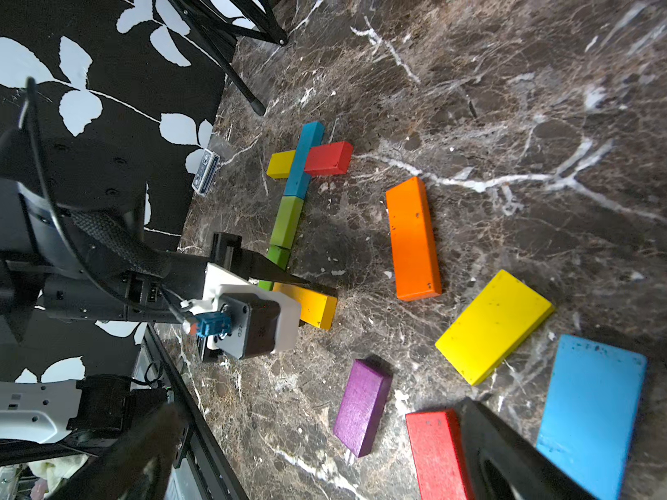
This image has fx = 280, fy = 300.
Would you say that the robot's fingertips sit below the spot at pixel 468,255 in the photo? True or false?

True

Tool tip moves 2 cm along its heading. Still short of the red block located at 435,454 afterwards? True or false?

True

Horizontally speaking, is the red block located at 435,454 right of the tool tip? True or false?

True

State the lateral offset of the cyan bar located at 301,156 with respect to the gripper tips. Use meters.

0.019 to the left

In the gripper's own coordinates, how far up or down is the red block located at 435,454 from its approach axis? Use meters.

0.087 down

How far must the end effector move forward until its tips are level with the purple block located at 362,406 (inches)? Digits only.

3.1

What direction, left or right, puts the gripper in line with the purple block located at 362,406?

right

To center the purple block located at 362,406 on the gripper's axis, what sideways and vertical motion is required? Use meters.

0.035 to the right; 0.101 down

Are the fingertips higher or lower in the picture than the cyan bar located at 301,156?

Lower

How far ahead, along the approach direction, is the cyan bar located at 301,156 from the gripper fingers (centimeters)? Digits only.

30.5

